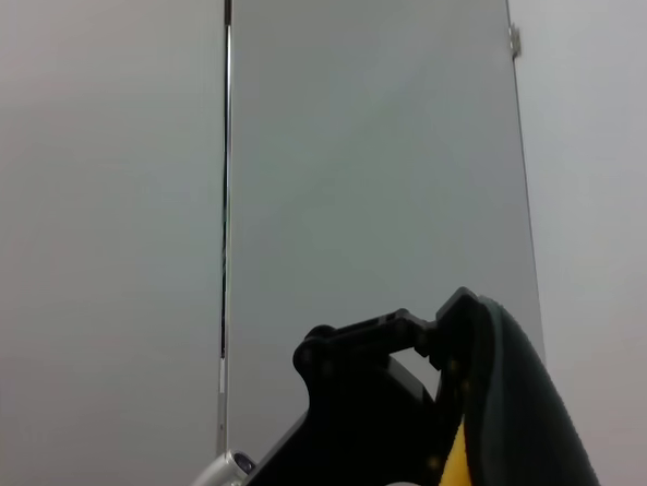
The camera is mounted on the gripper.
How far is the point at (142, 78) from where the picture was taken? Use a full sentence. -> The distance between the lens and the point at (142, 78) is 750 millimeters.
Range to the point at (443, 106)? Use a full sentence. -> The point at (443, 106) is at a depth of 860 millimeters.
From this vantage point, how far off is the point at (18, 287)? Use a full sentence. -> Seen from the camera, the point at (18, 287) lies at a depth of 657 millimeters.
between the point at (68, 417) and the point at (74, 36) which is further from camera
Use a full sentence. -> Of the pair the point at (68, 417) and the point at (74, 36), the one farther out is the point at (74, 36).
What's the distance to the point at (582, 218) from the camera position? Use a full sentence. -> The z-distance from the camera to the point at (582, 218) is 777 millimeters.
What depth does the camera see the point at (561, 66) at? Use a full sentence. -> The point at (561, 66) has a depth from the camera of 835 millimeters.
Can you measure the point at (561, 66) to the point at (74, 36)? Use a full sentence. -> The point at (561, 66) and the point at (74, 36) are 582 millimeters apart.
